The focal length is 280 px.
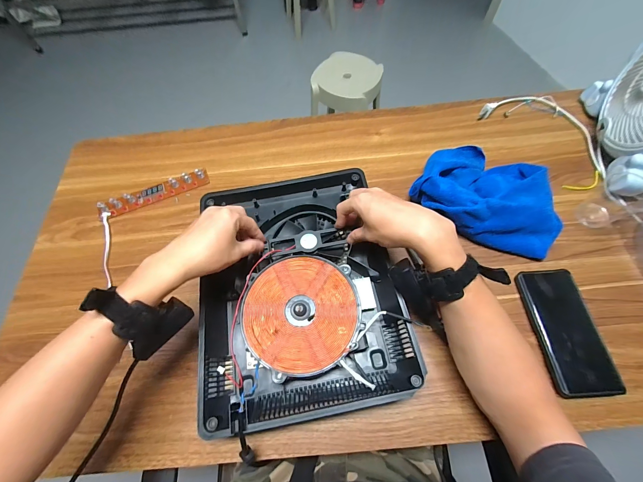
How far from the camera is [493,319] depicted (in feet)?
1.014

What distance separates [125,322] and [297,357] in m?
0.192

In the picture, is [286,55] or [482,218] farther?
[286,55]

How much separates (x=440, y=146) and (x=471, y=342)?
15.52 inches

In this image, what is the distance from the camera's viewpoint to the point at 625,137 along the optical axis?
0.487m

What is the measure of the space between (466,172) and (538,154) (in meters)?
0.203

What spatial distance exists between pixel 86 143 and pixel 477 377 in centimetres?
82.4

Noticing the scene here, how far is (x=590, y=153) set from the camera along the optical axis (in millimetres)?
546

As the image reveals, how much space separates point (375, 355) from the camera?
39.4cm

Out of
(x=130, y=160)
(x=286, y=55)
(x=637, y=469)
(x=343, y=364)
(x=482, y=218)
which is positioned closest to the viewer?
(x=343, y=364)

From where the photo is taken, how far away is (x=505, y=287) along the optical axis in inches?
17.07

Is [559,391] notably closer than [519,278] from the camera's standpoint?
Yes

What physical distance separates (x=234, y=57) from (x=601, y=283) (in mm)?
2497

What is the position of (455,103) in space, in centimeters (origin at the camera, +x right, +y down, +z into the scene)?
(29.0, -29.7, 61.6)

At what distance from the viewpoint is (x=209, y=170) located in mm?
566

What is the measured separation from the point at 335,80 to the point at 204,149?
2.448 feet

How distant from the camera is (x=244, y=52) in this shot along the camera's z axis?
2122 millimetres

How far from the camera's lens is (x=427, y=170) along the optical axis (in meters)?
0.479

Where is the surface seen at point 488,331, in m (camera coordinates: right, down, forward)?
(0.181, 0.098, 0.308)

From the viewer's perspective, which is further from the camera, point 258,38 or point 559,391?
point 258,38

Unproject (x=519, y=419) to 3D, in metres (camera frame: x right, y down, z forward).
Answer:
(0.207, 0.187, 0.297)

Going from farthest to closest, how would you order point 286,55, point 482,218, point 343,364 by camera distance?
point 286,55
point 482,218
point 343,364

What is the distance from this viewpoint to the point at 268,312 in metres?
0.381
